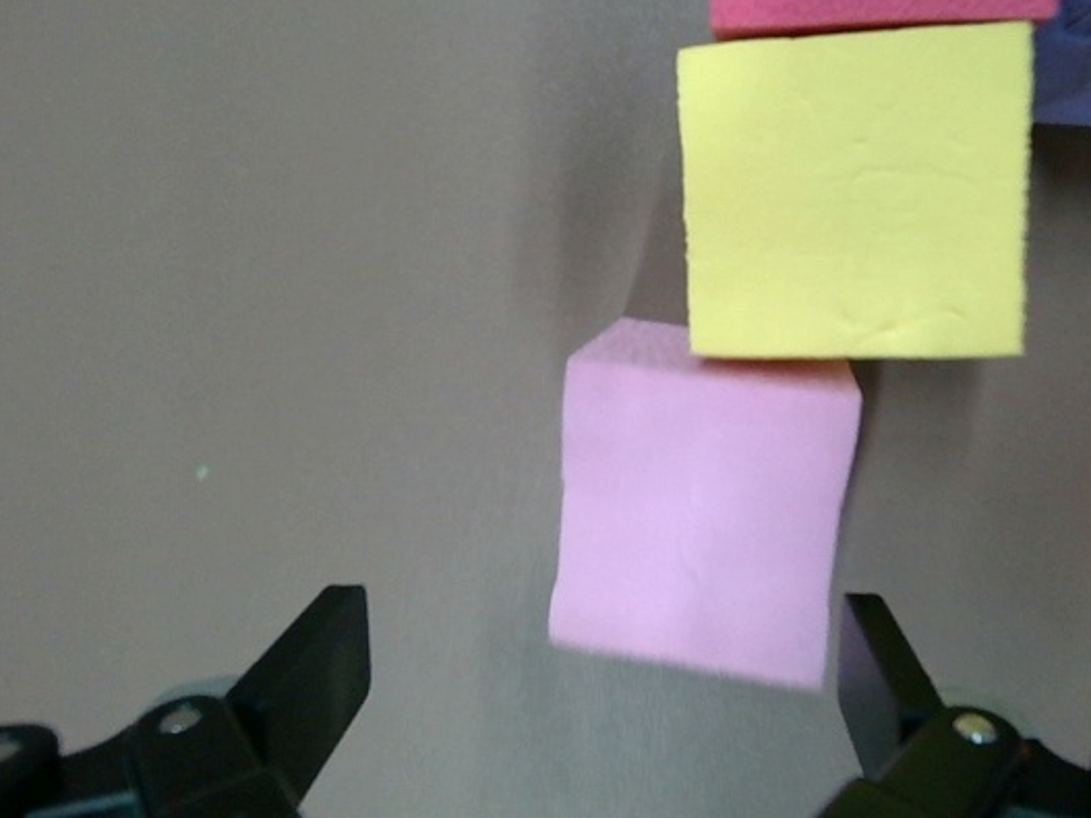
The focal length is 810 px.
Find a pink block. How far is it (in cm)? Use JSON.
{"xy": [704, 504], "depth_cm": 15.9}
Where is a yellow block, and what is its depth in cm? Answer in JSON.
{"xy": [856, 189], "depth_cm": 14.5}
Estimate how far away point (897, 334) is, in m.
0.148
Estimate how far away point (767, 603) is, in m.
0.161
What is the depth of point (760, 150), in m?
0.146
